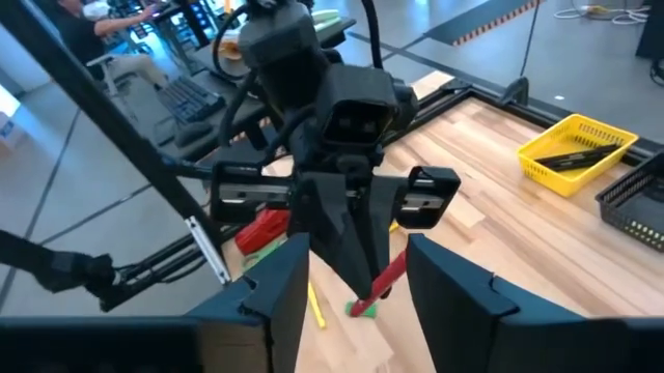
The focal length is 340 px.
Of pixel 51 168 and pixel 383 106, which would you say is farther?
pixel 51 168

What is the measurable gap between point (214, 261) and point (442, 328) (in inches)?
26.54

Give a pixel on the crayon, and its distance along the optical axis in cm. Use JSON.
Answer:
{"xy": [380, 284], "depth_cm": 17.7}

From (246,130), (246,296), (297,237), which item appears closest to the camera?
(246,296)

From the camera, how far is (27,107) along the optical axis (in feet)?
17.672

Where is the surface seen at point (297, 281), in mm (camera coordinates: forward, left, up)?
(81, 8, -22)

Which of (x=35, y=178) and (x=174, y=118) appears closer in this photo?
(x=174, y=118)

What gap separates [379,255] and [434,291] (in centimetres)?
11.6

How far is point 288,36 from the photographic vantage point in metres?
0.243

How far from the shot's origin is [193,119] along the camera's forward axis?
1103mm

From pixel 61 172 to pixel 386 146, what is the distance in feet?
13.612

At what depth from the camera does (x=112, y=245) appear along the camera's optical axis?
237.6 cm

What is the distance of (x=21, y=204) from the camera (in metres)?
3.355

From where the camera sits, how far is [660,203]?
1.708ft

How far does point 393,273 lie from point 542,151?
1.987 ft

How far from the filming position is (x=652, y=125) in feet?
5.578

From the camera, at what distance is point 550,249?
528 mm

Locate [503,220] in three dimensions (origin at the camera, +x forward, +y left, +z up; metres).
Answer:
(0.591, -0.309, -0.055)
